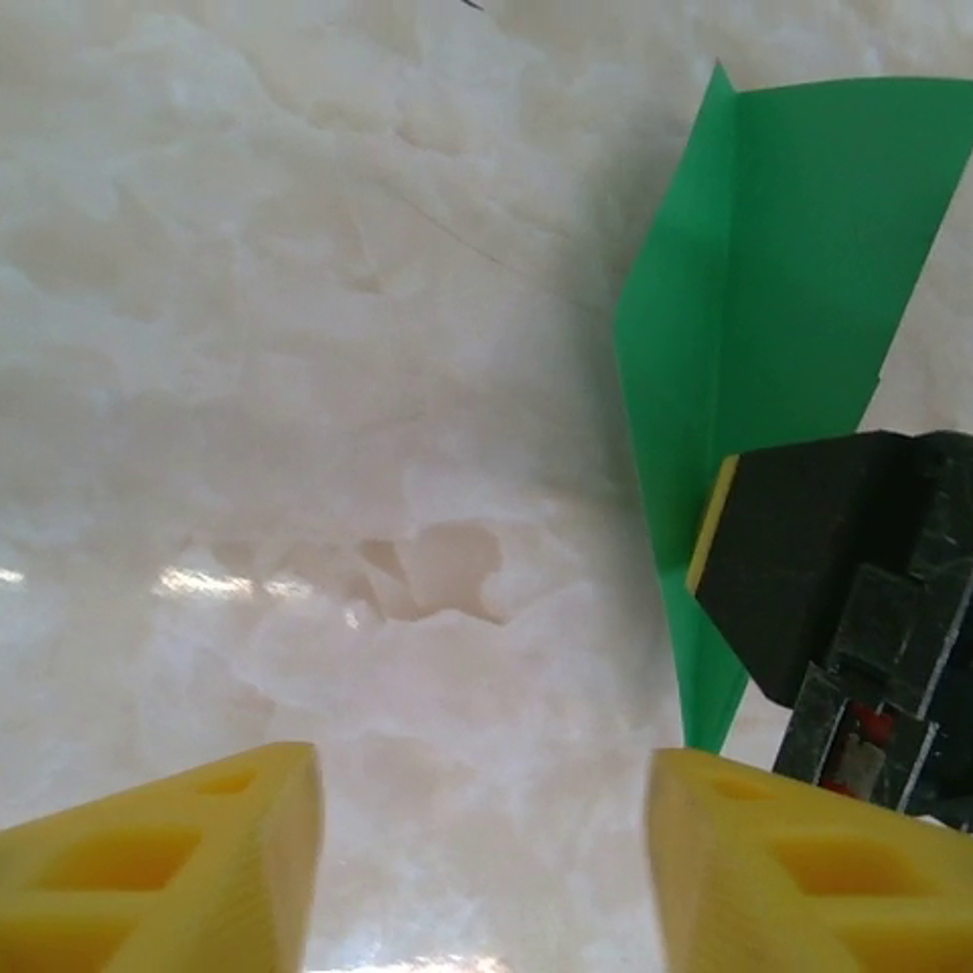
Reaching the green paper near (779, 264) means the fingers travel eight centimetres to the right, three centimetres up and fifteen centimetres forward.
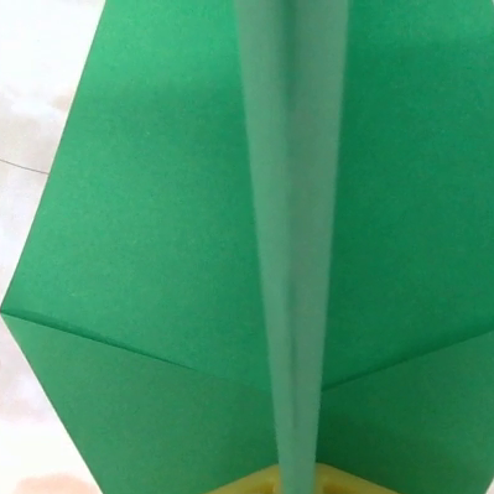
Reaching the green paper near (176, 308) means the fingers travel two centimetres to the left, three centimetres up and one centimetre forward.
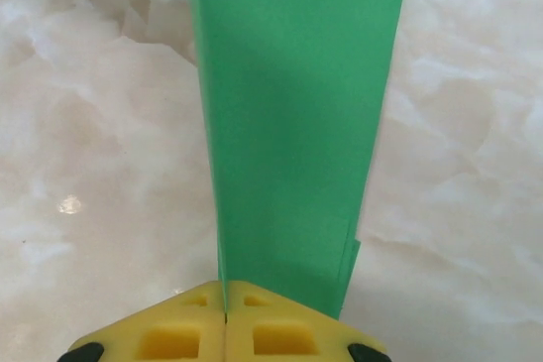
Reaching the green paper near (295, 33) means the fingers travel two centimetres to the right, five centimetres up and seven centimetres forward.
